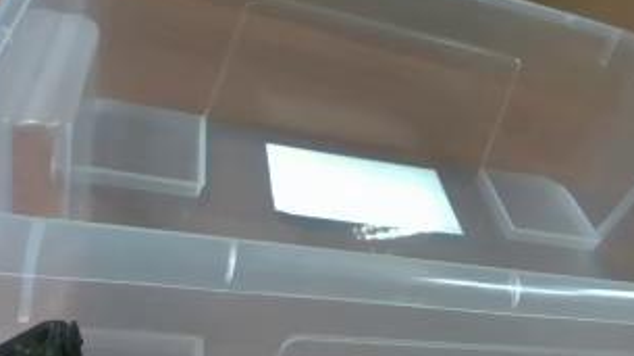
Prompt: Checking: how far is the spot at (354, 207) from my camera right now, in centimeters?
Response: 41 cm

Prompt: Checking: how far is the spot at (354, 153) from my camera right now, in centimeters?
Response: 46 cm

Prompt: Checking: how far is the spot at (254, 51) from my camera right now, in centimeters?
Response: 42 cm

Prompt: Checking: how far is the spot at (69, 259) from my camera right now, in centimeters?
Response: 15 cm

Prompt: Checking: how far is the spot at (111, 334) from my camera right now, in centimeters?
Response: 18 cm

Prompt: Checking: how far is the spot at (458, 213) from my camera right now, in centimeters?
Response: 44 cm

